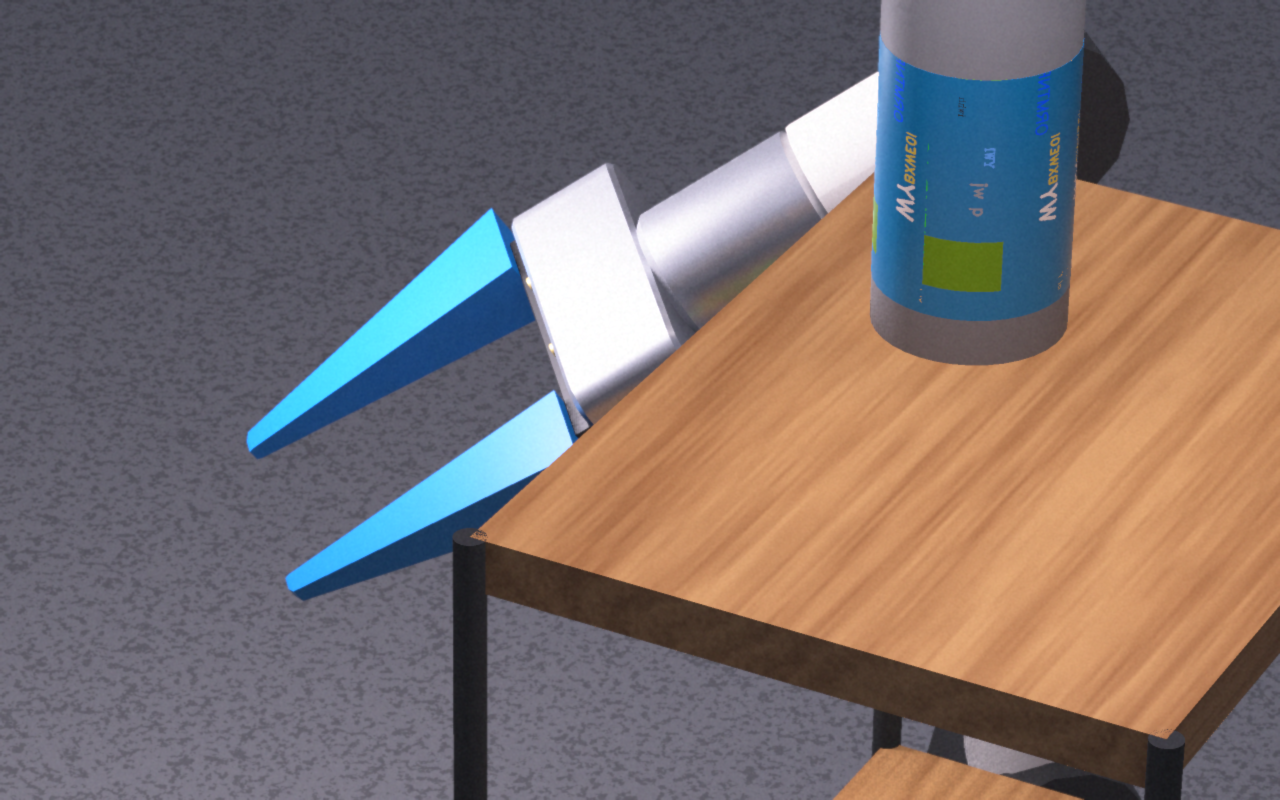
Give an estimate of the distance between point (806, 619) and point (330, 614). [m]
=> 0.92 m
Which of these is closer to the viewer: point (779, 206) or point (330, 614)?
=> point (779, 206)
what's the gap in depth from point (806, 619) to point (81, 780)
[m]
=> 0.78 m
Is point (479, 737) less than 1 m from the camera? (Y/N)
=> N
